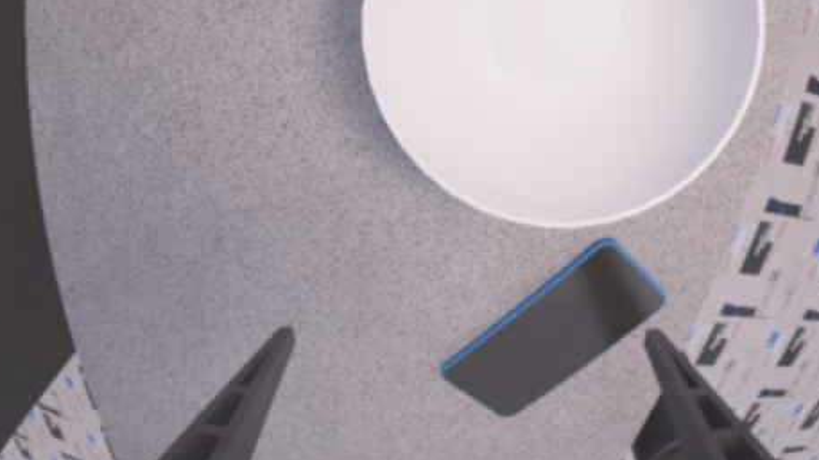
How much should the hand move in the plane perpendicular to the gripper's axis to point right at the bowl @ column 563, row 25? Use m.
Right 0.050 meters, then up 0.074 meters

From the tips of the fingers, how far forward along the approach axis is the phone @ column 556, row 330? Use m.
Approximately 0.175 meters

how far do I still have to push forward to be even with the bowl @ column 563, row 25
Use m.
Approximately 0.171 meters

